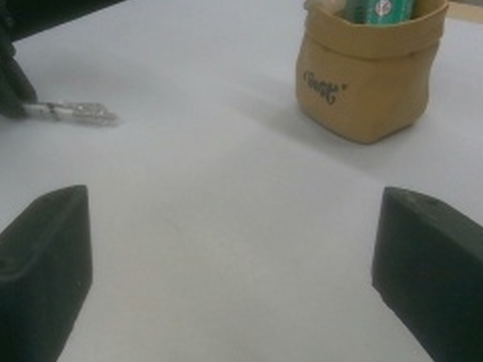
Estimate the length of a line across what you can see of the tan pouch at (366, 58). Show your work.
True span: about 7.6 cm
Opposite edges: (302, 45), (430, 72)
Span in pixels = sqrt((430 - 302)^2 + (72 - 45)^2) = 131 px
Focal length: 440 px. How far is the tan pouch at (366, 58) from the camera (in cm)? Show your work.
Depth = focal length * true span / span in pixels = 440 * 7.6 / 131 = 25.5 cm
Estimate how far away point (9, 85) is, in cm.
33.9
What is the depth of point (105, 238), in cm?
24.4
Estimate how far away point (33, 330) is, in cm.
6.8
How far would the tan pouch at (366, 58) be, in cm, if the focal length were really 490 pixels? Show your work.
Depth = focal length * true span / span in pixels = 490 * 7.6 / 131 = 28.4 cm
